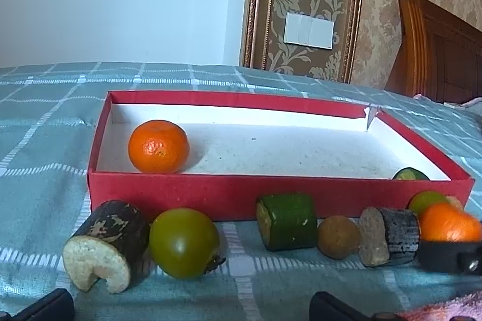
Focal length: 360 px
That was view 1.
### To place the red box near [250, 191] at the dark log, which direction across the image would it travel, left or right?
left

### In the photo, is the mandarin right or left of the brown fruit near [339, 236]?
left

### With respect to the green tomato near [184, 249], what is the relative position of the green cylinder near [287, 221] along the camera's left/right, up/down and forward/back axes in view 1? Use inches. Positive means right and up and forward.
(+2.2, +0.5, +1.0)

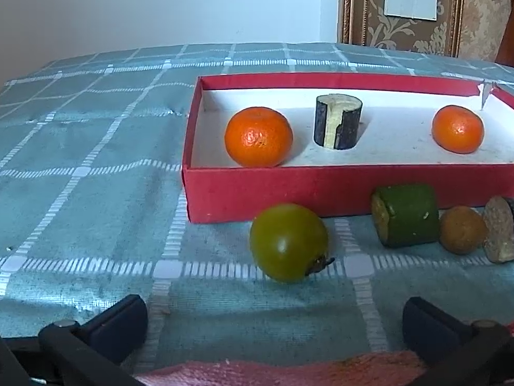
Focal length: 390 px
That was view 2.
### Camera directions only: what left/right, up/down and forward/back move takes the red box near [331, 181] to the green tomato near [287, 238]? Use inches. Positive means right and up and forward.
(-0.9, -1.0, -1.5)

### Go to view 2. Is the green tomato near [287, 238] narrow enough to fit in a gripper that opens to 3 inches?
yes

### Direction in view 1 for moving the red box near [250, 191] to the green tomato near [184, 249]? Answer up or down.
down

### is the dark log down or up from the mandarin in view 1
down

